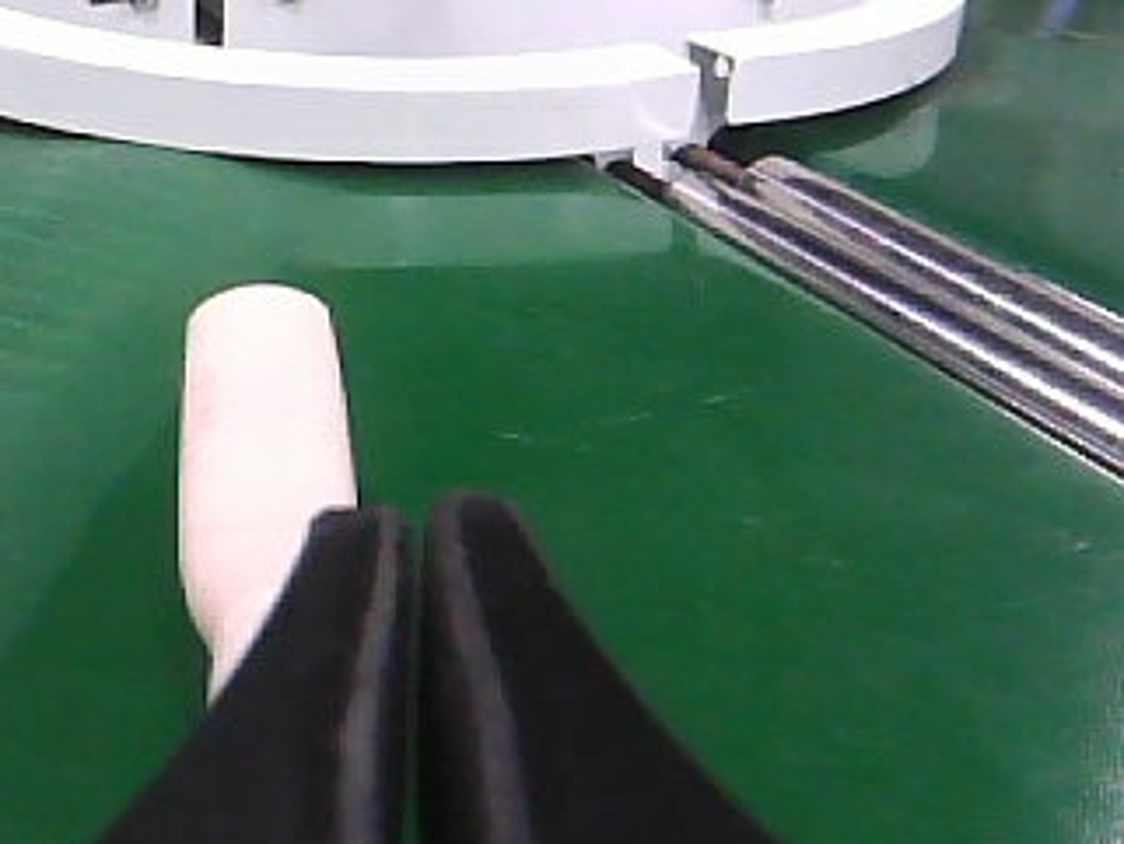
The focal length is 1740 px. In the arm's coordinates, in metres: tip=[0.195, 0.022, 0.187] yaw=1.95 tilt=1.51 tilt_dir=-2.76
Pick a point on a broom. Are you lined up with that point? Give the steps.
Broom: pixel (264, 429)
Where the gripper would land if lowered vertically: below the image
Error right in the image: about -0.019 m
Error up in the image: about 0.240 m
Image right, in the arm's axes = (cos(yaw), sin(yaw)) = (cos(1.95), sin(1.95)) = (-0.370, 0.929)
Image up, in the arm's axes = (-sin(yaw), cos(yaw)) = (-0.929, -0.370)
Move = error right * image right + error up * image up = -0.019 * (-0.370, 0.929) + 0.240 * (-0.929, -0.370) = (-0.216, -0.106) m
New position = tip + move = (0.195, 0.022) + (-0.216, -0.106) = (-0.021, -0.084) m
Length of the move = sqrt((-0.216)^2 + (-0.106)^2) = 0.241 m
Lined up (within 0.02 m)? 0.241 >= 0.02, so no
